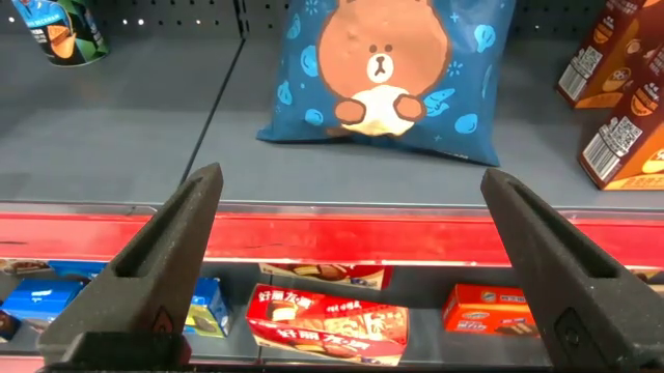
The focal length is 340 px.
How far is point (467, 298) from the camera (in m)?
0.59
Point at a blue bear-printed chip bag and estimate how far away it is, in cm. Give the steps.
Position in the image: (388, 78)
Edges: (282, 59), (497, 81)
Size in the image = √((497 − 282)² + (81 − 59)²) = 216 px
True size ≈ 16.0 cm
Distance = focal length × true size ÷ size in the image = 340 × 16.0 ÷ 216 = 25.2 cm
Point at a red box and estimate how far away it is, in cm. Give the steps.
Position in the image: (324, 325)
Edges: (247, 313), (407, 339)
Size in the image = √((407 − 247)² + (339 − 313)²) = 162 px
True size ≈ 25.2 cm
Distance = focal length × true size ÷ size in the image = 340 × 25.2 ÷ 162 = 52.9 cm
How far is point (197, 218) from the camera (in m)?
0.10
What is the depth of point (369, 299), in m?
0.67
